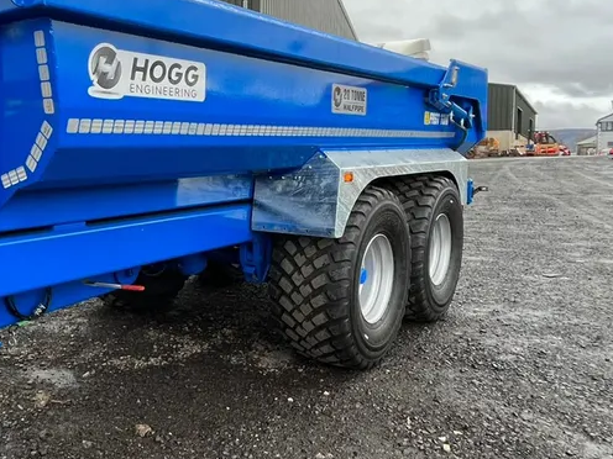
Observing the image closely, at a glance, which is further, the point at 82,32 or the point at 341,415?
the point at 341,415

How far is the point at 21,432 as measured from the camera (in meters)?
2.80

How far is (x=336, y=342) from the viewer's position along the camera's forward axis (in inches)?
141

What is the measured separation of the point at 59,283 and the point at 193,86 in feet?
2.91

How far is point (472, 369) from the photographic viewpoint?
4.14 meters

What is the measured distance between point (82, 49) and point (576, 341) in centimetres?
397

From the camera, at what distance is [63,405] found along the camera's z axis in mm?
3108

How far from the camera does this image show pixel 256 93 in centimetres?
283

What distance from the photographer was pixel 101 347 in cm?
392

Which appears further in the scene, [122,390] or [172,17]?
[122,390]

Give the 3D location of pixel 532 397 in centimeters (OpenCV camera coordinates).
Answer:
(108, 84, 382)

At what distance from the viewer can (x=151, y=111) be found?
223 cm

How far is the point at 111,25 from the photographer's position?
2.01 metres

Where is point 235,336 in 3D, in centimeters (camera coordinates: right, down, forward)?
(-48, 68, 428)

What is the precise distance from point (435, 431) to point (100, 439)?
4.97 ft

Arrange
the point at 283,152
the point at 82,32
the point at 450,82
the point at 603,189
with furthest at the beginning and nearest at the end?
the point at 603,189, the point at 450,82, the point at 283,152, the point at 82,32

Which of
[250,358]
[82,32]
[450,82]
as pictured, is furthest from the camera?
[450,82]

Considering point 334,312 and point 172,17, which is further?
point 334,312

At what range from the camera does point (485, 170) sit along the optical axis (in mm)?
21184

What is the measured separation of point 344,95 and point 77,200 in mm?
1789

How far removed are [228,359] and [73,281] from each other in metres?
1.59

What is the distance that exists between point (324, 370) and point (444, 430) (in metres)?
0.77

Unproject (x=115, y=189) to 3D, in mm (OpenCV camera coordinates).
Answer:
(-734, -154, 2427)
